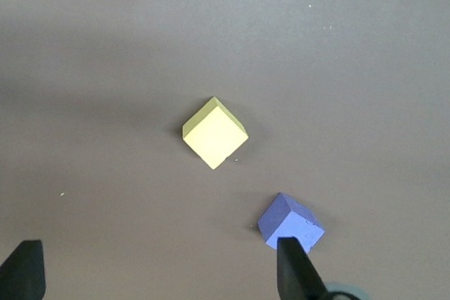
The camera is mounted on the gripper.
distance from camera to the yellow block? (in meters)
0.502 meters.
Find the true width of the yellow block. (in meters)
0.065 meters.
